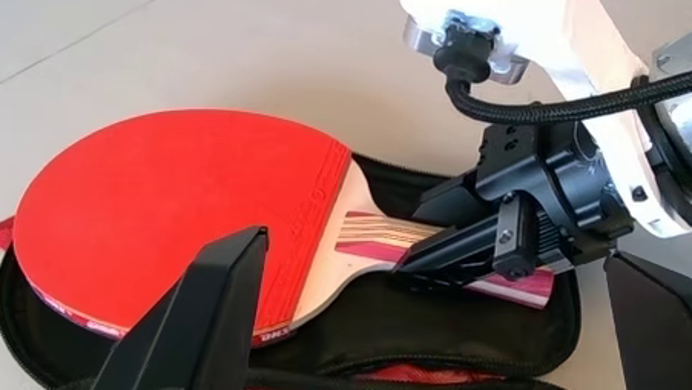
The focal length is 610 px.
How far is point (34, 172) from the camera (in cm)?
34.8
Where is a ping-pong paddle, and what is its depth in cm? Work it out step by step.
Position in the image: (118, 212)
Opposite edges: (16, 215), (423, 236)
Size in the image = sqrt((423 - 16)^2 + (236 - 215)^2) = 408 px
Real size ≈ 18.7 cm
Distance from the camera = focal length * real size / size in the image = 610 * 18.7 / 408 = 28.0 cm
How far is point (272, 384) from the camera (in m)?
0.255
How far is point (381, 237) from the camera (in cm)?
29.1
